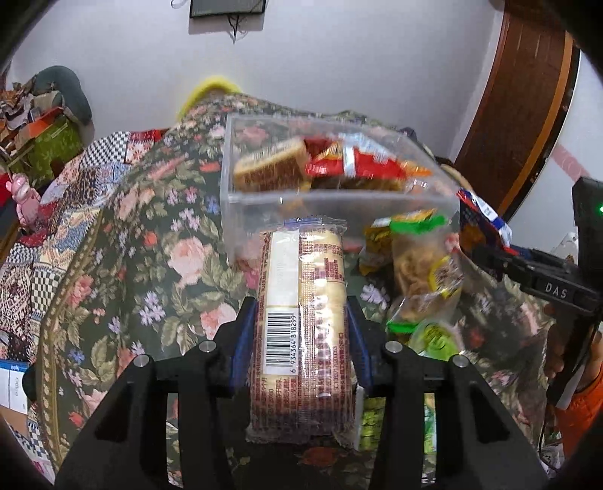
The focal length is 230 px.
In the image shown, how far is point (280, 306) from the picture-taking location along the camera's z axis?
0.103 m

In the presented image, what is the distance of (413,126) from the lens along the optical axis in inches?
61.41

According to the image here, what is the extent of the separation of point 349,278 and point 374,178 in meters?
0.089

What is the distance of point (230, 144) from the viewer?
183 mm

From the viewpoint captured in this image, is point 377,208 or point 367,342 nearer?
point 367,342

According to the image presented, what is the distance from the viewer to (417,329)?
13.8cm

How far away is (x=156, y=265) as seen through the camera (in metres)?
0.178

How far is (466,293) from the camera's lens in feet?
0.691

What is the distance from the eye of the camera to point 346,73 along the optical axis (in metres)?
1.154

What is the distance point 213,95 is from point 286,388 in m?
1.436

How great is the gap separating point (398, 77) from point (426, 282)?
1692 mm

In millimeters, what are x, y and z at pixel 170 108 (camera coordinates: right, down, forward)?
(-785, -805, 1039)

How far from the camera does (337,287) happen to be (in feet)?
0.348

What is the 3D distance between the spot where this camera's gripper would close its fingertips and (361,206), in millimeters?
91

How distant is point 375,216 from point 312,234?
8.8cm

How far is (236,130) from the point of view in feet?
0.784

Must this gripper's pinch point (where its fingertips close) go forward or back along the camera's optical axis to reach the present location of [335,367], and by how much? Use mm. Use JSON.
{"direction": "back", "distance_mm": 45}

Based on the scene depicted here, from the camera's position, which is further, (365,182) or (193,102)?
(193,102)

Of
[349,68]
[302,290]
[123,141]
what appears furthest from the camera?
[349,68]

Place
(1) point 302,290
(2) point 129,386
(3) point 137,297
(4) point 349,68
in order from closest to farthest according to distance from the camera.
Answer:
(2) point 129,386, (1) point 302,290, (3) point 137,297, (4) point 349,68

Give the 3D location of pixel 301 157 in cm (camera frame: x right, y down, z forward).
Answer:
(0.0, -7.9, 20.1)

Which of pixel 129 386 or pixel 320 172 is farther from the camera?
pixel 320 172

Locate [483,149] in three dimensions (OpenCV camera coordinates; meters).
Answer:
(1.600, -0.832, 1.452)

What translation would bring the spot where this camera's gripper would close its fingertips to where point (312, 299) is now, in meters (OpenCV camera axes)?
(0.005, -0.009, -0.028)

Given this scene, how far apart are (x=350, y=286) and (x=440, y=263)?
0.078 meters

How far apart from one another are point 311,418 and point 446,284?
13.1 cm

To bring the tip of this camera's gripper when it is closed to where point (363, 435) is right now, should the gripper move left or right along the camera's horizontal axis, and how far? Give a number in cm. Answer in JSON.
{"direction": "right", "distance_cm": 3.5}
